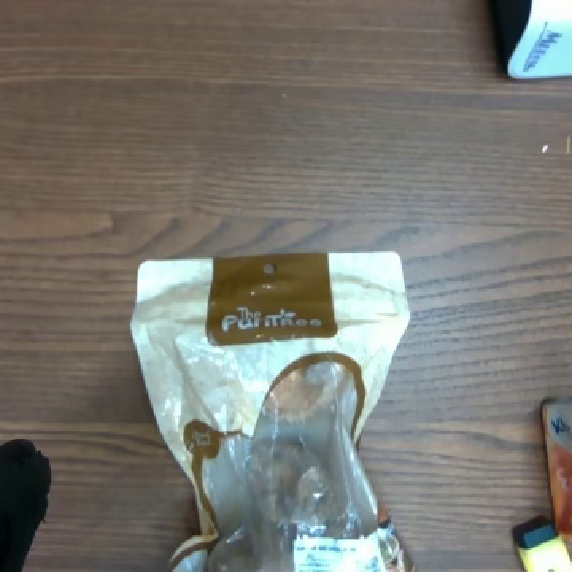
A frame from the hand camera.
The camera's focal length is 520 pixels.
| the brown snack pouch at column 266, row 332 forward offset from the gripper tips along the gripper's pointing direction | 16 centimeters |
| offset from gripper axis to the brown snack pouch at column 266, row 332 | 3 centimeters to the left, 7 centimeters down |
